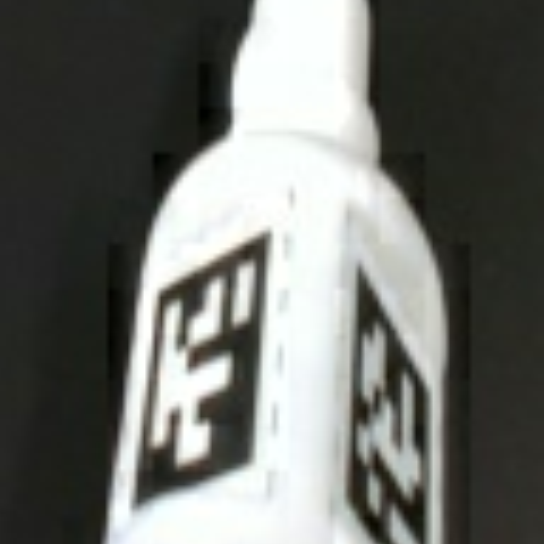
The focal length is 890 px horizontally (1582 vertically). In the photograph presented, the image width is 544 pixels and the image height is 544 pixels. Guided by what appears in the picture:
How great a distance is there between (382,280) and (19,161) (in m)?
0.07

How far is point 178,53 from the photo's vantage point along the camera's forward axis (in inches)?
6.68

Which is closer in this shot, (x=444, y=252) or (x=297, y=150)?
(x=297, y=150)

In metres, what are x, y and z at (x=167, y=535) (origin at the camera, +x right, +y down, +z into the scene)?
(-0.012, 0.018, 0.105)

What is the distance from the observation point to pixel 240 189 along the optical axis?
0.399ft

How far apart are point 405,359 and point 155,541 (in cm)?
3.9

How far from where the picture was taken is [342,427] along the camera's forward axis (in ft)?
0.36

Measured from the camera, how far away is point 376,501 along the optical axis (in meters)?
0.11

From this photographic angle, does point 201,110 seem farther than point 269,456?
Yes

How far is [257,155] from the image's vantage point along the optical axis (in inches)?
4.79

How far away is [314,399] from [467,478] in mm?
62

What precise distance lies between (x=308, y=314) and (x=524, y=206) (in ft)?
0.26

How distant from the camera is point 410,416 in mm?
124

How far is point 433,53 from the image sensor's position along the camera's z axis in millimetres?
182

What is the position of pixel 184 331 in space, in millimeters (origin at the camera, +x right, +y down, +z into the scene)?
(-12, 5, 120)

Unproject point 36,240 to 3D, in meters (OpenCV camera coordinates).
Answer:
(-0.041, -0.003, 0.155)

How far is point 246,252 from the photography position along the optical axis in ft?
0.39

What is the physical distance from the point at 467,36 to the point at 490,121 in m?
0.01

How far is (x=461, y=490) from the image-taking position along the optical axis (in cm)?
16.1

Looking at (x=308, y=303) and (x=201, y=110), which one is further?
(x=201, y=110)

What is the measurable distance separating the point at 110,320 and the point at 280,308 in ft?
0.17
